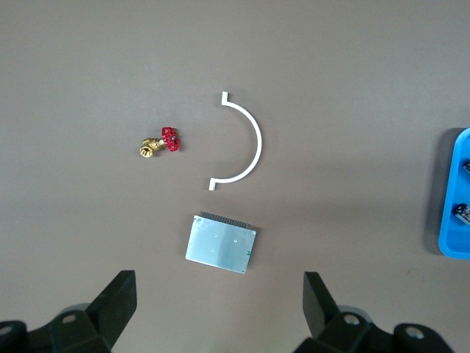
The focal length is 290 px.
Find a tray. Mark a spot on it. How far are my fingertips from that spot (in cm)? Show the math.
Where the fingertips would meet: pixel (219, 287), depth ≈ 16.4 cm
Tray: pixel (449, 220), depth ≈ 58.0 cm
Forward = object depth - fingertip depth = 58.0 - 16.4 = 41.6 cm
Right of the fingertips ≈ 44.8 cm
Down from the fingertips ≈ 2.3 cm
Distance = √(forward² + right² + down²) = √(41.6² + 44.8² + 2.3²) = 61.2 cm
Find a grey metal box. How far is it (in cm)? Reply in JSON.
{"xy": [221, 243], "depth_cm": 58.7}
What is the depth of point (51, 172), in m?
0.621
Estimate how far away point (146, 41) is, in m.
0.563
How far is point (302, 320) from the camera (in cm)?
64.6
